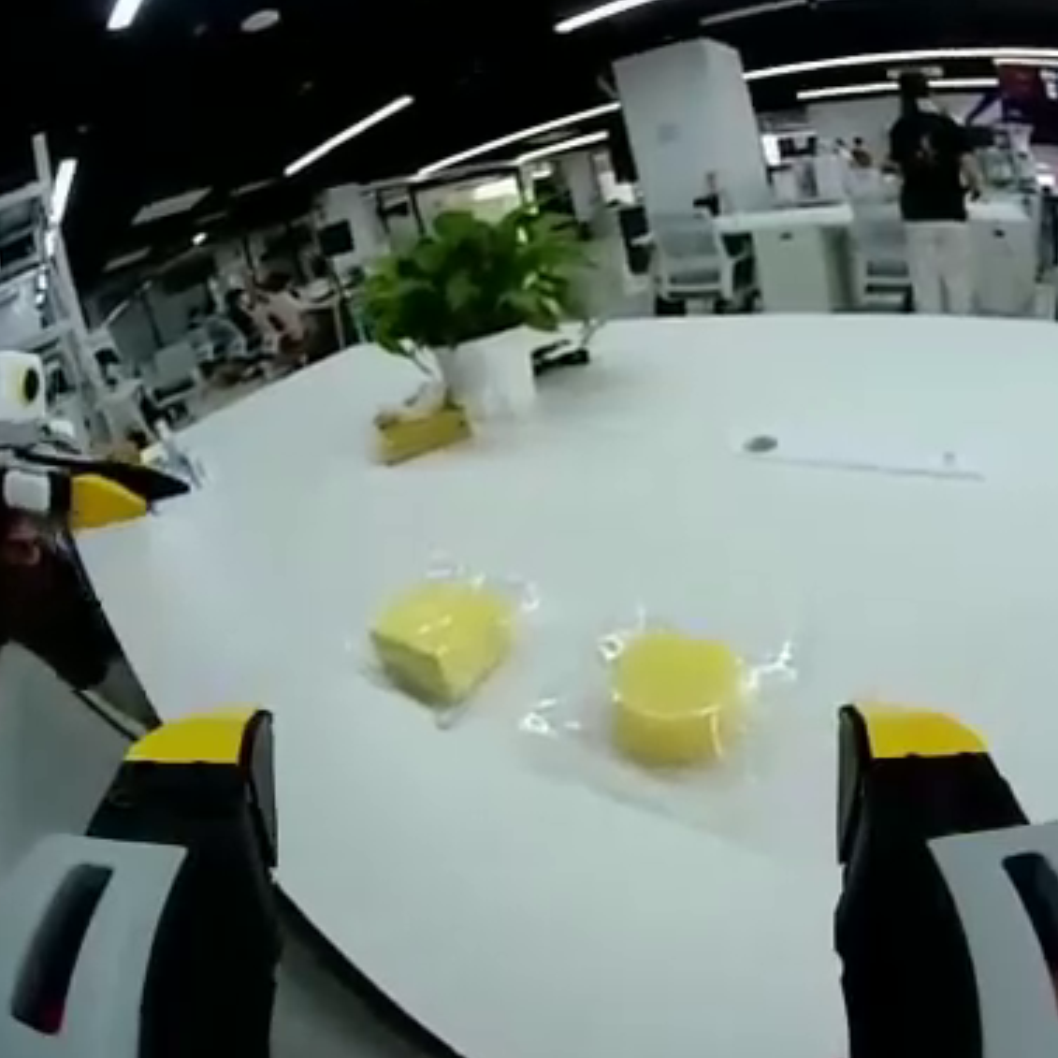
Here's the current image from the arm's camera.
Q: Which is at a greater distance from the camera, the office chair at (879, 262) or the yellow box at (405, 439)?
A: The more distant is the office chair.
